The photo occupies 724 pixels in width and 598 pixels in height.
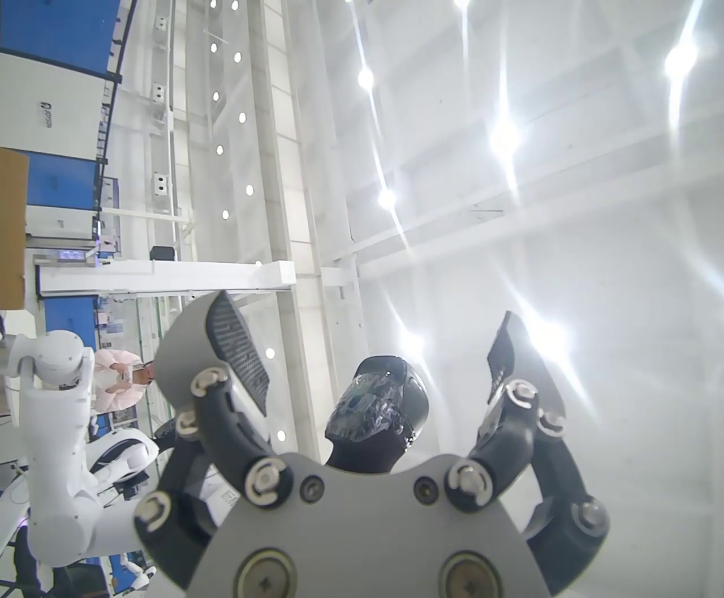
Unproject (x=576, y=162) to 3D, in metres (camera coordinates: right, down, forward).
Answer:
(2.691, -1.787, 3.379)

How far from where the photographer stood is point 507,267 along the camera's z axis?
3.915 meters

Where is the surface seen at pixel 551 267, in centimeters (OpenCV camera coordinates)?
(256.0, -45.0, 376.4)

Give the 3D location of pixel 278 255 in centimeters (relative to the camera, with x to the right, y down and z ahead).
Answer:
(-212.1, -101.9, 624.1)

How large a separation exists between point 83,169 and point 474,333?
18.357 feet

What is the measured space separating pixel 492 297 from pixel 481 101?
2844 mm

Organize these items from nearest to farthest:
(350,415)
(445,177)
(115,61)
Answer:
(350,415), (115,61), (445,177)

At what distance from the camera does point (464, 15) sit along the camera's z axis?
3614 millimetres

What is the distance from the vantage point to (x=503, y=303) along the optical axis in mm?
3985

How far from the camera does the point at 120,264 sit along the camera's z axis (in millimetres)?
4930

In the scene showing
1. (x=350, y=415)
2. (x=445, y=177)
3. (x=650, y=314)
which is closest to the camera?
(x=350, y=415)

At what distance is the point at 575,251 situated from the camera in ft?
11.723

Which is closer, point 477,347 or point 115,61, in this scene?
point 115,61

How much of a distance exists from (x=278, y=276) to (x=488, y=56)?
5098 mm

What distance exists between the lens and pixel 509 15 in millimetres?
3372

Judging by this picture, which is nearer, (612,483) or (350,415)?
(350,415)

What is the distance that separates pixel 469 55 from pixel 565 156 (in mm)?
2050

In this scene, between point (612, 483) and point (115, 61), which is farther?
point (612, 483)

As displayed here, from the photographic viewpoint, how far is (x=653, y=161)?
114.58 inches

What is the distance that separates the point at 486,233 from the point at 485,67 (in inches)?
92.52

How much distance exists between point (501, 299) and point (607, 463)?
276.8cm

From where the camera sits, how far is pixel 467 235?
4.231m

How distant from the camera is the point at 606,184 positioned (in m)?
3.255
